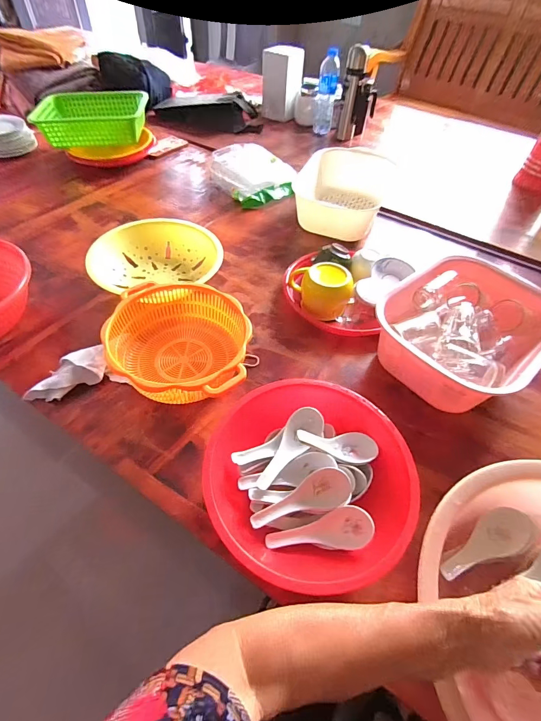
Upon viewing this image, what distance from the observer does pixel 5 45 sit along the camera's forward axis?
3.793 feet

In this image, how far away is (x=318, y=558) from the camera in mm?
406

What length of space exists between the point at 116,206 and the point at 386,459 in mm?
884

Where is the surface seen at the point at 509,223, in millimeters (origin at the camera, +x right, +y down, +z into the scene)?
(742, -425, 1085)

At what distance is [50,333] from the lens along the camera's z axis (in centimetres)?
63.5

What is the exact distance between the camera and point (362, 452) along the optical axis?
473 millimetres

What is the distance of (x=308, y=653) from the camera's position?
0.841 ft

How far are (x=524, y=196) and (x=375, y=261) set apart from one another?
72.7 centimetres

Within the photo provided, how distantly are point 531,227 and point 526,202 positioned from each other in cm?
7.8

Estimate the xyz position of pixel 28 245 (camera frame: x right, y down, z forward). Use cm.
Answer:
(-53.3, -25.2, 76.9)

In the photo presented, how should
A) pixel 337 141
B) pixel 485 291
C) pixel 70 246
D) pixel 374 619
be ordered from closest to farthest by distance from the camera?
pixel 374 619, pixel 485 291, pixel 70 246, pixel 337 141

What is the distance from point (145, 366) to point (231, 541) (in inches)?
13.07

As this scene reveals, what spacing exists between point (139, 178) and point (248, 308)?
1.985 feet

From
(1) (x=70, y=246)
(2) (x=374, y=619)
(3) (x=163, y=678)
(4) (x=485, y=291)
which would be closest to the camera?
(3) (x=163, y=678)

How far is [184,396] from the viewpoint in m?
0.677

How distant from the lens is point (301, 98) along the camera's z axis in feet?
4.097

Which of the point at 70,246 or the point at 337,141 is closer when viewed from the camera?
the point at 70,246

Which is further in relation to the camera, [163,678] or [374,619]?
[374,619]

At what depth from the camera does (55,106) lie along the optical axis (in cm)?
103.1

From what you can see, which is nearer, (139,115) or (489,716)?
(489,716)

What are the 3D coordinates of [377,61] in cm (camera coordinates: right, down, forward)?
(64.5, -180.0, 210.5)

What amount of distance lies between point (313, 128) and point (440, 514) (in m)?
1.346

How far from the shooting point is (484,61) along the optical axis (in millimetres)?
2054
